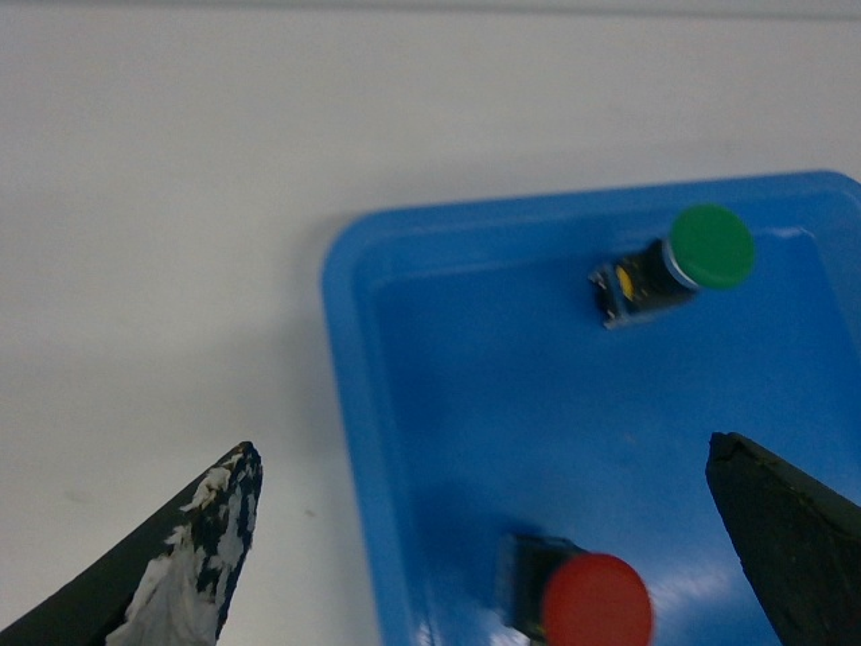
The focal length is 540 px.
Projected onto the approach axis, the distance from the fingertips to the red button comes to three centimetres.
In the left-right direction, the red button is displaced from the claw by four centimetres right.
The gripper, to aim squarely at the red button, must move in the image down.
